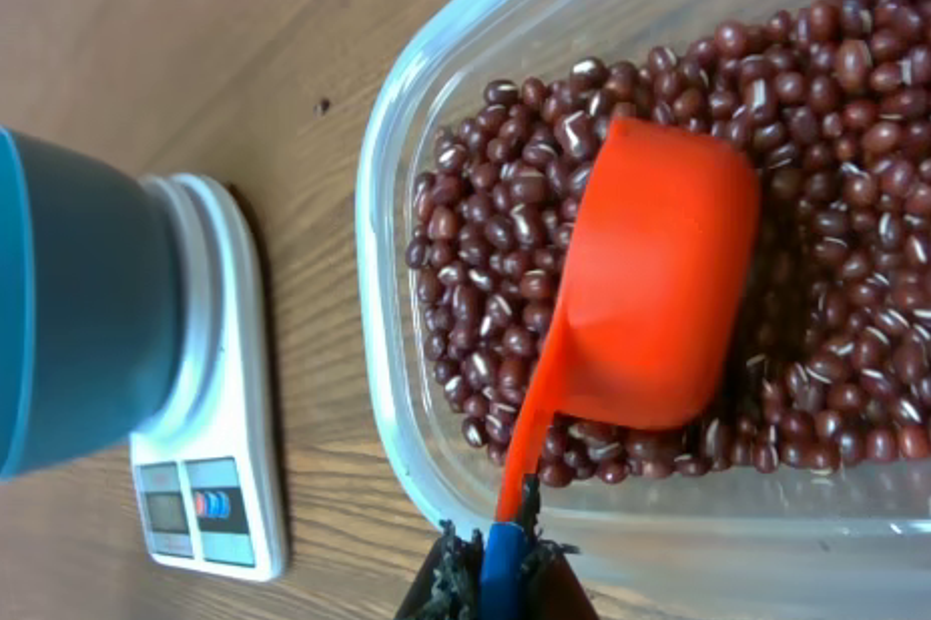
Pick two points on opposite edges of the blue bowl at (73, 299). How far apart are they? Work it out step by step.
Actual size ≈ 13.8 cm
Edge pixels: (73, 153), (73, 458)
Size in the image = 458 − 153 = 305 px
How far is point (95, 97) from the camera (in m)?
0.555
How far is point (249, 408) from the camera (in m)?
0.314
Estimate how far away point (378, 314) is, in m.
0.151
